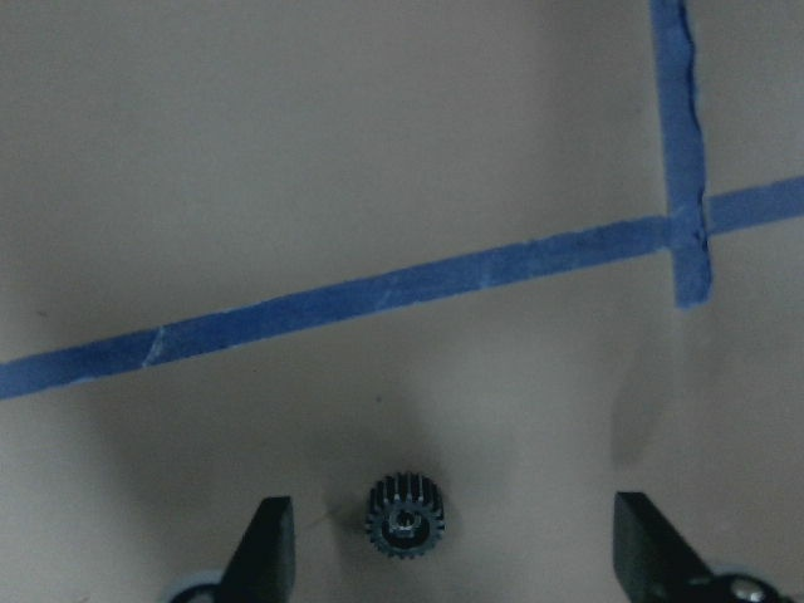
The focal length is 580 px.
Q: lateral offset of the small black toothed bearing gear at <406, 505> from the gripper fingers?
A: Left 1.2 centimetres
